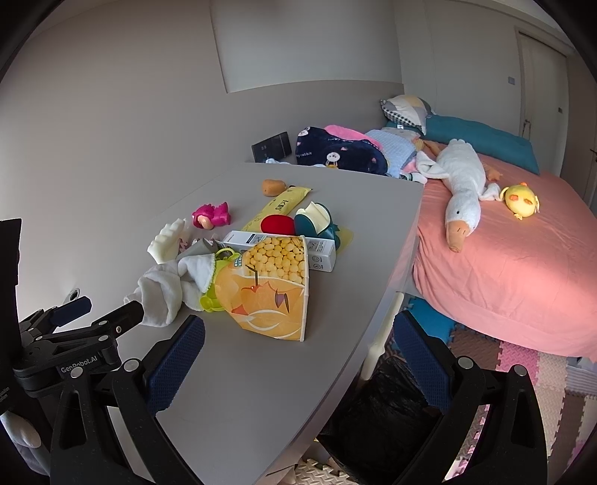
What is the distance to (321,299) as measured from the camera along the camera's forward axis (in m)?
0.231

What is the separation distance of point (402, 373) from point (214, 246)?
0.681 m

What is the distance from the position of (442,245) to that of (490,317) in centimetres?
42.3

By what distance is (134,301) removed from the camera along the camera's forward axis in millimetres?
145

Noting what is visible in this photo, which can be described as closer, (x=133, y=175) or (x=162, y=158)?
(x=133, y=175)

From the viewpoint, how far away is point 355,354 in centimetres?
19.3

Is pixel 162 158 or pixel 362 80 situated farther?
pixel 362 80

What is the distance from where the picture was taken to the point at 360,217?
0.327 metres

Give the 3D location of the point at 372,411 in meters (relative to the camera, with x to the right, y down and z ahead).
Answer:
(0.264, 0.577, 0.646)

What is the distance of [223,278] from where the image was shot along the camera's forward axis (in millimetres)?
201

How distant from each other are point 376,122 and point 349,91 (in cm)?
52.2

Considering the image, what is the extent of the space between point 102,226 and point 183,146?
0.268m

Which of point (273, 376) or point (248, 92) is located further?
point (248, 92)

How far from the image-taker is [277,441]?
0.429 ft

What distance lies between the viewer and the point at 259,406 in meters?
0.155

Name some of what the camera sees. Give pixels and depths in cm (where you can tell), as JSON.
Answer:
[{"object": "pink bed", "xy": [522, 268]}, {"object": "black bag", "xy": [380, 410], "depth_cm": 64.2}, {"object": "snack bag", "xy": [272, 287], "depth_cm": 20.5}, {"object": "white goose plush", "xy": [462, 186], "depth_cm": 73.0}]

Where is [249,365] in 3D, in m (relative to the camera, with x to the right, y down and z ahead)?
(-0.044, 0.103, 0.186)

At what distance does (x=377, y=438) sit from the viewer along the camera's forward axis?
565 millimetres
